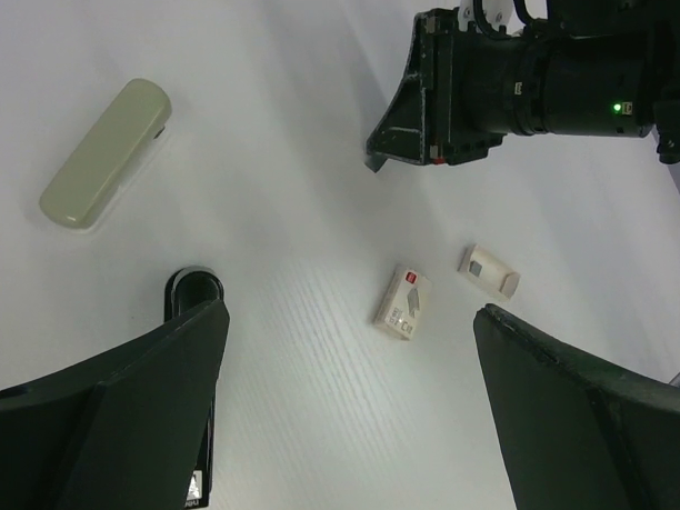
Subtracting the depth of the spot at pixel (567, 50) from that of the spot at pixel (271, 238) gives 10.6 cm.
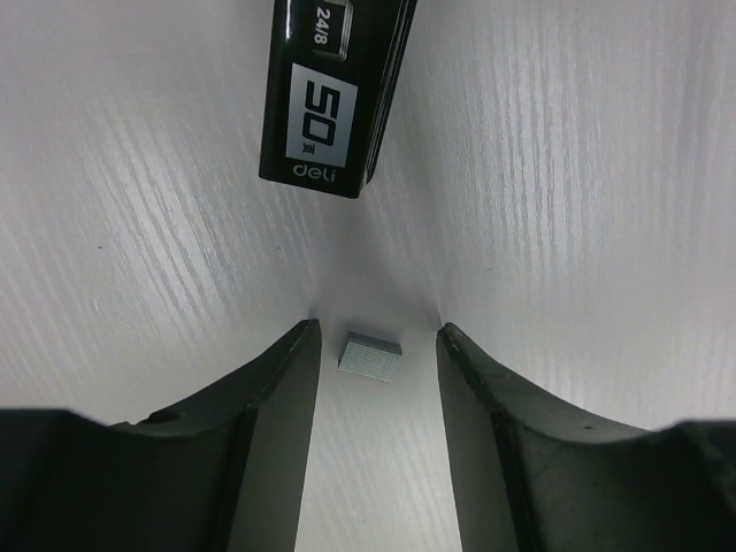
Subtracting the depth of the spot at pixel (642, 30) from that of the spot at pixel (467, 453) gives -2.6 cm.
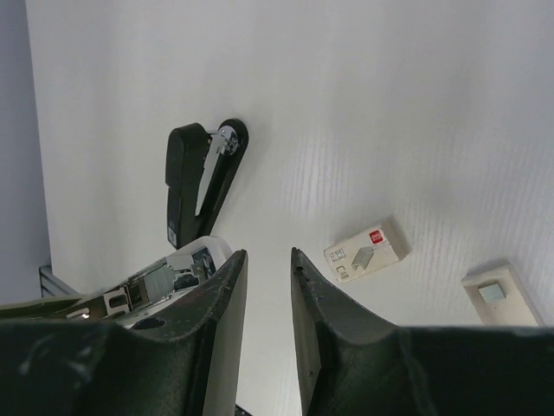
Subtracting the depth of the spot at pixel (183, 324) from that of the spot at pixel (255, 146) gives 24.9 cm.
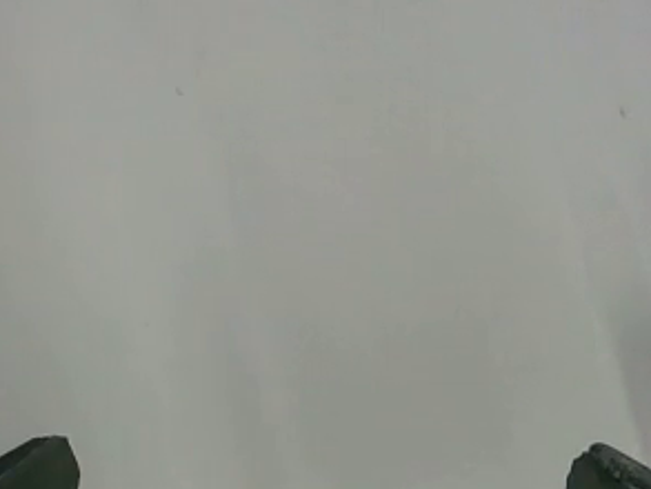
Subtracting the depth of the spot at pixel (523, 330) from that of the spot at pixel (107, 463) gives -7.3 cm.
